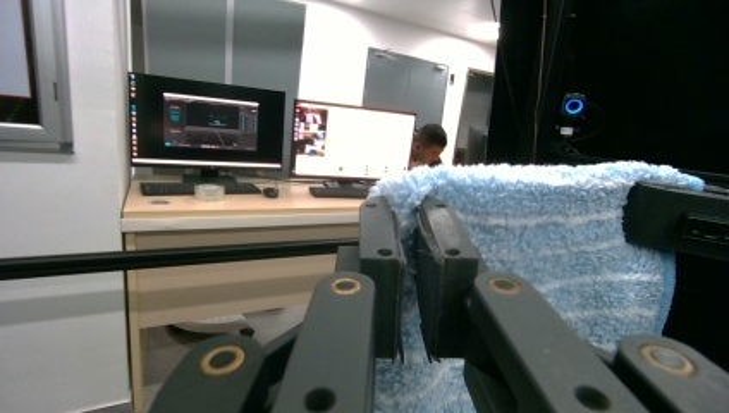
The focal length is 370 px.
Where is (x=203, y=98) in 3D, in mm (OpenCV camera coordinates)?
(-639, -428, 1486)

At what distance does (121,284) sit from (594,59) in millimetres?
1786

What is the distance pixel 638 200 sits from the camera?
0.146 meters

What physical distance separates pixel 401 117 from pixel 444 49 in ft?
11.126

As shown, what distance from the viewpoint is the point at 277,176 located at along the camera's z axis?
1746 mm

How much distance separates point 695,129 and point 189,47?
1904 millimetres

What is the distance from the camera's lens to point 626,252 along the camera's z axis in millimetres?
151

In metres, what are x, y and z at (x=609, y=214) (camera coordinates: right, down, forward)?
(0.098, 0.003, 0.147)

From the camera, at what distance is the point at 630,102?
126.7 centimetres

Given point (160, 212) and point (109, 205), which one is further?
point (160, 212)

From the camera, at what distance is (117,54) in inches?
42.44

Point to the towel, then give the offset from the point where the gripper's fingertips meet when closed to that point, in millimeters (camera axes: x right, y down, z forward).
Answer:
(551,233), offset (58, 3, 23)

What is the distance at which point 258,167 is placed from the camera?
1.653 m

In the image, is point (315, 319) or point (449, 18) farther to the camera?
point (449, 18)

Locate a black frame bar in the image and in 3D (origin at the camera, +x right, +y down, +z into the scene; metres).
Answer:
(172, 257), at (-0.469, 0.127, 0.913)

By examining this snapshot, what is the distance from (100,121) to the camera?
1.015m

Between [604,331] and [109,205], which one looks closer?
[604,331]

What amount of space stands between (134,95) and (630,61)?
176.2 centimetres

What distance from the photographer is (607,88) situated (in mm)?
1324
